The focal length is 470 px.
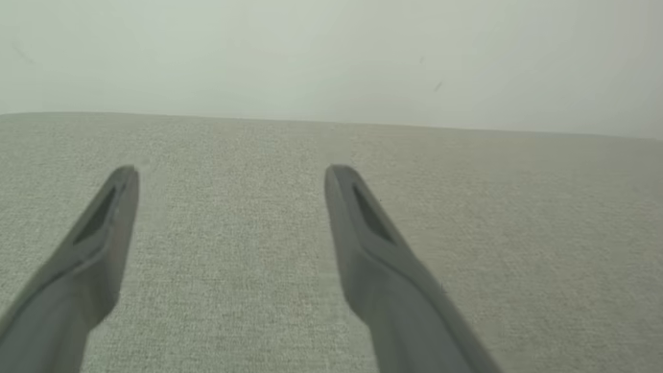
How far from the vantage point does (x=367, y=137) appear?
452mm

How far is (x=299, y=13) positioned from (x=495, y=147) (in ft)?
0.894

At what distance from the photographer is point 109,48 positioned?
542 mm

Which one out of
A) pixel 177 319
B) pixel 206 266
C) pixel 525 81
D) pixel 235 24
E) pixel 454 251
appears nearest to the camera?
pixel 177 319

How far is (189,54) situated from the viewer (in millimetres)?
567

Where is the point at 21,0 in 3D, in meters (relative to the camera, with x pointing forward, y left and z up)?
(0.491, 0.374, 0.226)

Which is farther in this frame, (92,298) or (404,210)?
(404,210)

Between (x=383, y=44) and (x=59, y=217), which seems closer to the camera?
(x=59, y=217)

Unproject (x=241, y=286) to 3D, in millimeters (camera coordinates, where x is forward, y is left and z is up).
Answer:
(262, 50, -55)

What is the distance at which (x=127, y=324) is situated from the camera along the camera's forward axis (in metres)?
0.229

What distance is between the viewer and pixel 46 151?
35.5 cm

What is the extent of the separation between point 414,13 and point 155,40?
32.6cm

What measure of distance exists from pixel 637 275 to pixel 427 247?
0.410ft

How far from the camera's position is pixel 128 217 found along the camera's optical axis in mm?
91

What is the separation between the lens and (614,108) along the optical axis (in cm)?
72.6

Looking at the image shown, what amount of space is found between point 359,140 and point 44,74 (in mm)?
418

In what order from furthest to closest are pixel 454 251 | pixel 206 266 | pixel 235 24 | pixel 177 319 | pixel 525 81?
1. pixel 525 81
2. pixel 235 24
3. pixel 454 251
4. pixel 206 266
5. pixel 177 319

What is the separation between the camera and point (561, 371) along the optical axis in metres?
0.259

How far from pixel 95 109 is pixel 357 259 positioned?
59.9 cm

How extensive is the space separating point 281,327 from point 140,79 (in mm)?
446

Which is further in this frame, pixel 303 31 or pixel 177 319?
pixel 303 31

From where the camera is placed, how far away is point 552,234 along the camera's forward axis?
34.9cm

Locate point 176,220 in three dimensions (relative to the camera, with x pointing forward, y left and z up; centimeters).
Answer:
(29.7, 10.0, -2.3)
